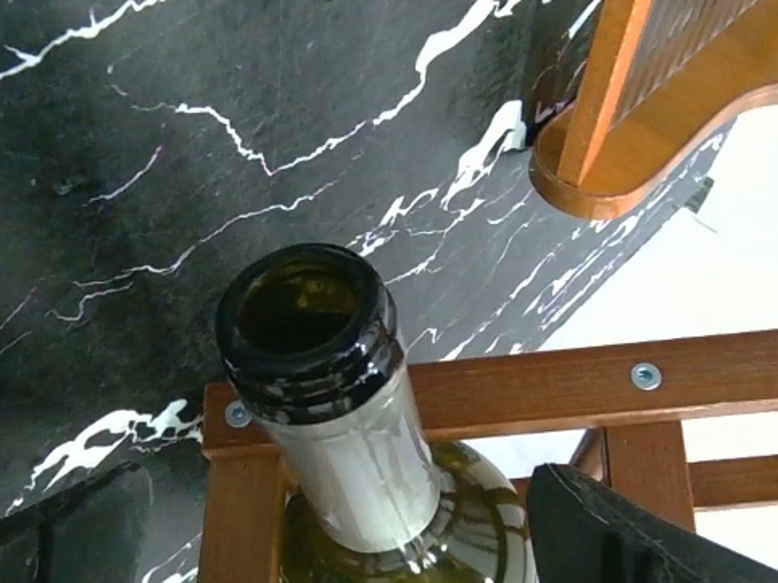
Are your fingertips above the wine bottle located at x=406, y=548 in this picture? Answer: Yes.
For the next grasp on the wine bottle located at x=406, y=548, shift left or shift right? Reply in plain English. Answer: In this image, the wine bottle located at x=406, y=548 sits on the gripper's right.
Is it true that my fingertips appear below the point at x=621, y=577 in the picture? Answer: No.
